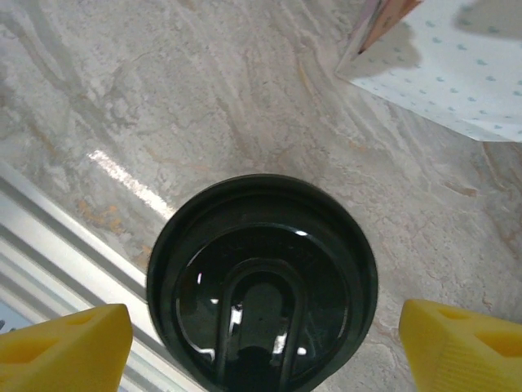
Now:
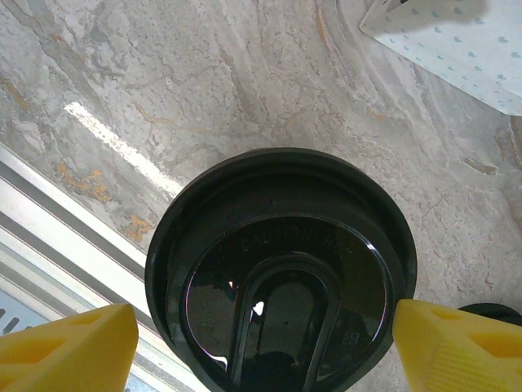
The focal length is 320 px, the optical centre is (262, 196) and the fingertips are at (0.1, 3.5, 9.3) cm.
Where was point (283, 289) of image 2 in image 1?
[256, 289]
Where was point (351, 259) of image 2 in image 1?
[311, 262]
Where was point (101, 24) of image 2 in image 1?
[119, 83]
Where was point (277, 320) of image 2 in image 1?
[252, 317]
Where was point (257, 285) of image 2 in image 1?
[234, 284]
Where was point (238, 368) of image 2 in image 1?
[222, 361]
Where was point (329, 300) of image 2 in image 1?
[296, 300]
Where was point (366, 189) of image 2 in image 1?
[327, 206]
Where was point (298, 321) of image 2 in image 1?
[271, 318]
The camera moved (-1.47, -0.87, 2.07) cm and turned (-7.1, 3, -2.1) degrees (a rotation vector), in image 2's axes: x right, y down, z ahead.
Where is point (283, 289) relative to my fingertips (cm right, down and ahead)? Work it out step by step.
In image 1: (256, 289)
Lens distortion: small
Without the rotation = (256, 289) rotated by (7.1, -3, 2.1) degrees = (237, 247)
Shift in x = 237 - 283 = -46 px
Pixels from centre = 237 - 262 = -25 px
Depth = (focal length * move right - pixels from centre * move ahead) / shift = (320 * (-1.47) - (-25) * 2.07) / (-46) = (-470.4 - (-51.75)) / (-46) = -418.65 / (-46) = 9.1 cm
Right of the camera = (x - centre x) * depth / focal length = (283 - 262) * 9.1 / 320 = 0.6 cm
Down from the camera = (y - centre y) * depth / focal length = (289 - 196) * 9.1 / 320 = 2.6 cm
From the fingertips = (right, down, depth) - fingertips = (0.6, 2.6, 9.1) - (0.1, 3.5, 9.3) = (0.5, -0.9, -0.2) cm
Would closing now pinch that exact spot? yes
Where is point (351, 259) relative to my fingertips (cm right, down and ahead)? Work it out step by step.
In image 1: (311, 262)
Lens distortion: small
Without the rotation = (311, 262) rotated by (7.1, -3, 2.1) degrees = (292, 223)
Shift in x = 292 - 351 = -59 px
Pixels from centre = 292 - 262 = 30 px
Depth = (focal length * move right - pixels from centre * move ahead) / shift = (320 * (-1.47) - 30 * 2.07) / (-59) = (-470.4 - 62.1) / (-59) = -532.5 / (-59) = 9.0 cm
Right of the camera = (x - centre x) * depth / focal length = (351 - 262) * 9.0 / 320 = 2.5 cm
Down from the camera = (y - centre y) * depth / focal length = (259 - 196) * 9.0 / 320 = 1.8 cm
From the fingertips = (right, down, depth) - fingertips = (2.5, 1.8, 9.0) - (0.1, 3.5, 9.3) = (2.4, -1.7, -0.3) cm
Would closing now pinch that exact spot? maybe
